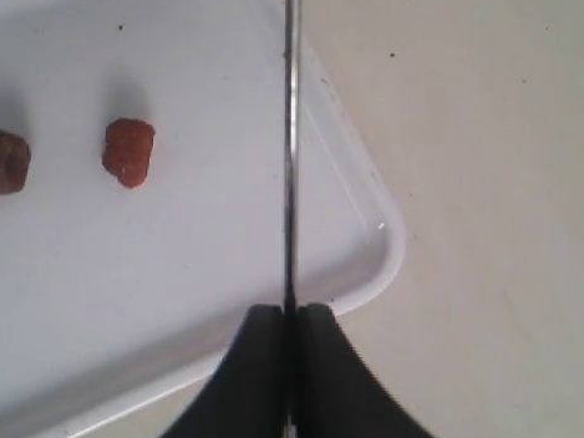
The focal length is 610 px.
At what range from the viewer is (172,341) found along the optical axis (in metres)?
0.225

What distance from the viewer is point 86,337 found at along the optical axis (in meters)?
0.221

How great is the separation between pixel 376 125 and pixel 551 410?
132mm

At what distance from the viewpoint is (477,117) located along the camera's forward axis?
28.1cm

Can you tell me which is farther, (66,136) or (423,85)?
(423,85)

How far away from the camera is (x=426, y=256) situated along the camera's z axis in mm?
254

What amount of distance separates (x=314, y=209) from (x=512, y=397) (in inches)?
4.07

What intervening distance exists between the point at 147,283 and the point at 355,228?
85mm

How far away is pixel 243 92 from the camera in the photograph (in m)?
0.264

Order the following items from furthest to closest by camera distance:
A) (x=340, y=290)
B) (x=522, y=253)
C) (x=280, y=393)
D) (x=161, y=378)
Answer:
(x=522, y=253)
(x=340, y=290)
(x=161, y=378)
(x=280, y=393)

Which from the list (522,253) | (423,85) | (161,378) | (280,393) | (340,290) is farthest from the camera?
(423,85)

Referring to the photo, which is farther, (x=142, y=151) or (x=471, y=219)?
(x=471, y=219)

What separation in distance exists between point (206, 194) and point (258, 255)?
33mm

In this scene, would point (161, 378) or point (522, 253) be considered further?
point (522, 253)

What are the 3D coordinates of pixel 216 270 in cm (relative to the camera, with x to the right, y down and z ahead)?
(-2.9, 2.0, 23.7)

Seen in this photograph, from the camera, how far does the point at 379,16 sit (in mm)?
291

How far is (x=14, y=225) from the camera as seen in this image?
23.0cm

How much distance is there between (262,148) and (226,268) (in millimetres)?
54

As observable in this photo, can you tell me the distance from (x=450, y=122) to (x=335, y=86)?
0.055 metres

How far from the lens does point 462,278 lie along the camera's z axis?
0.253 metres

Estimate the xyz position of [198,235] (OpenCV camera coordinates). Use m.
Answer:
(-0.037, 0.007, 0.240)

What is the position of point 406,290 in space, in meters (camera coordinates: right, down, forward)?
(0.046, 0.028, 0.248)

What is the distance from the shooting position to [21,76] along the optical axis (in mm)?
250
